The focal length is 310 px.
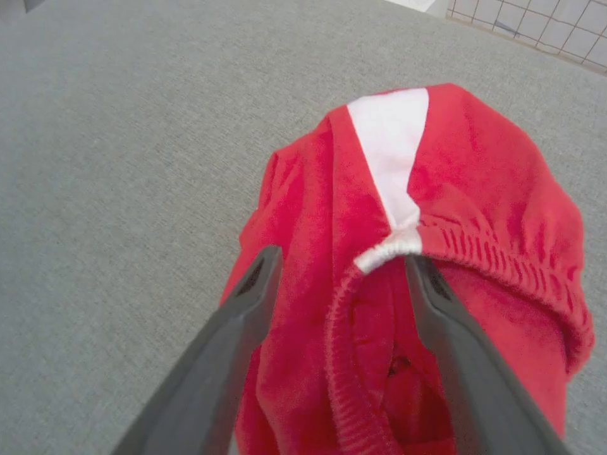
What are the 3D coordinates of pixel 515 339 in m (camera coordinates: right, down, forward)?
(0.064, 0.034, 0.089)

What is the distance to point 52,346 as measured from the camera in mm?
174

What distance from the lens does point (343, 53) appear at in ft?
0.780

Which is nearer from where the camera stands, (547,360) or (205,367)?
(205,367)

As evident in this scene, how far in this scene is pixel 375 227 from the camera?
10.8 cm

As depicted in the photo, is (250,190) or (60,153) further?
(60,153)

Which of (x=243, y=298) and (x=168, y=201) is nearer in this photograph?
(x=243, y=298)

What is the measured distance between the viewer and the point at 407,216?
0.109 m

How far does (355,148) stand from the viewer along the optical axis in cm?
11.8

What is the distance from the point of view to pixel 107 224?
0.197 m

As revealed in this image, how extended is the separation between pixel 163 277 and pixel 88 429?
7.8cm

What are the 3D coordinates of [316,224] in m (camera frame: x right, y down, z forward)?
(0.005, -0.001, 0.119)

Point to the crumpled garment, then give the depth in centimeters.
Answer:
(488, 170), 11.2 centimeters

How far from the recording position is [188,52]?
0.261 metres

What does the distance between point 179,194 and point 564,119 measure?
25.0 centimetres

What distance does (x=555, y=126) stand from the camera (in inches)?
7.26

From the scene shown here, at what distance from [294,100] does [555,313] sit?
0.632 feet

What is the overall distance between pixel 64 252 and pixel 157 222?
0.059 meters
